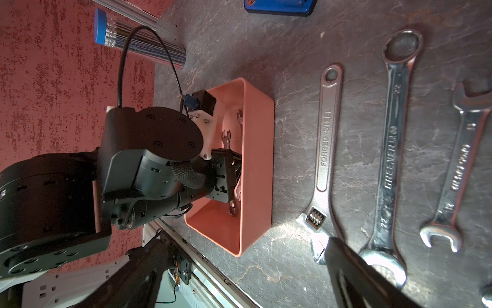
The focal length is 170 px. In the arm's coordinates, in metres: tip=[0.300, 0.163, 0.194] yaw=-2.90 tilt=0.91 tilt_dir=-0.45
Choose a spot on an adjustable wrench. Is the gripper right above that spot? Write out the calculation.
Adjustable wrench: at (326, 149)
Spot straight below the gripper: (342, 200)
Offset right in the picture ≈ -0.016 m
Offset up in the picture ≈ 0.064 m
Picture right, in the arm's axes = (cos(yaw), sin(yaw)) = (cos(-2.90), sin(-2.90)) = (-0.971, -0.239)
Picture up, in the arm's axes = (-sin(yaw), cos(yaw)) = (0.239, -0.971)
Move = offset right · picture right + offset up · picture up = -0.016 · (-0.971, -0.239) + 0.064 · (0.239, -0.971) = (0.031, -0.058) m
New position = tip + move = (0.300, 0.163) + (0.031, -0.058) = (0.331, 0.105) m
Distance to move = √(0.031² + (-0.058)²) = 0.066 m
Lined up (within 0.02 m)? 0.066 ≥ 0.02, so no
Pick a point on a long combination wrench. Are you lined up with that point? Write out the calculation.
Long combination wrench: at (393, 149)
Spot straight below the gripper: (342, 200)
Offset right in the picture ≈ 0.053 m
Offset up in the picture ≈ 0.061 m
Picture right, in the arm's axes = (cos(yaw), sin(yaw)) = (cos(-2.90), sin(-2.90)) = (-0.971, -0.239)
Picture up, in the arm's axes = (-sin(yaw), cos(yaw)) = (0.239, -0.971)
Move = offset right · picture right + offset up · picture up = 0.053 · (-0.971, -0.239) + 0.061 · (0.239, -0.971) = (-0.037, -0.072) m
New position = tip + move = (0.300, 0.163) + (-0.037, -0.072) = (0.263, 0.091) m
Distance to move = √((-0.037)² + (-0.072)²) = 0.081 m
Lined up (within 0.02 m)? 0.081 ≥ 0.02, so no
